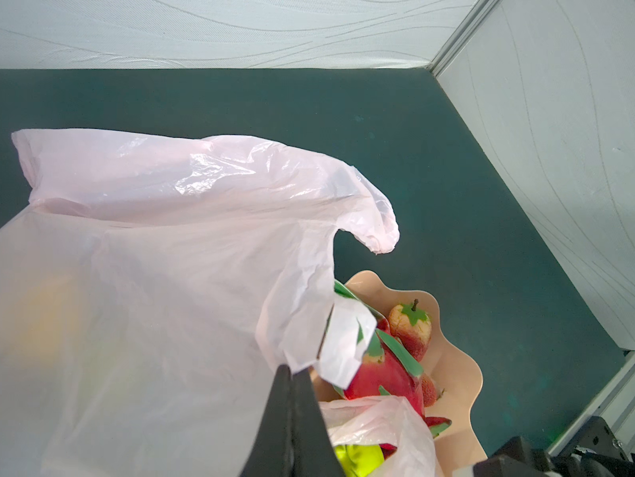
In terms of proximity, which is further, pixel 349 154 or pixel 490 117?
pixel 490 117

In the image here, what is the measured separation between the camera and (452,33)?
65.0 centimetres

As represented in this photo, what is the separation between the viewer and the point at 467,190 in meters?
0.593

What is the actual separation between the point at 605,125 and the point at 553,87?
4.43 inches

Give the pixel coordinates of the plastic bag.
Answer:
(120,289)

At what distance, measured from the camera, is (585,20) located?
1.718ft

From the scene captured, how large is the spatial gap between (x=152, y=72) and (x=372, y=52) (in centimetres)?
45.1

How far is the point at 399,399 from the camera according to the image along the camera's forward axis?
0.232 meters

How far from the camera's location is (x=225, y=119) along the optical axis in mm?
423

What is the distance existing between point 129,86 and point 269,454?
494mm

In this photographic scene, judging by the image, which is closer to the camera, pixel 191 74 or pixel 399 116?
pixel 191 74

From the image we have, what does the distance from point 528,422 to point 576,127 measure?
51.7cm

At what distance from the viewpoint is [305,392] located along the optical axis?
81 mm

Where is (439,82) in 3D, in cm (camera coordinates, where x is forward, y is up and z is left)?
(76.3, 40.2, -33.1)

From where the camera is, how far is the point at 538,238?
0.624 metres

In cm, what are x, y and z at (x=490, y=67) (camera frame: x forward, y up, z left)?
(66.4, 37.8, -40.3)

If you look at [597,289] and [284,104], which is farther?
[597,289]

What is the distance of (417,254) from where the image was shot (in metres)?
0.477
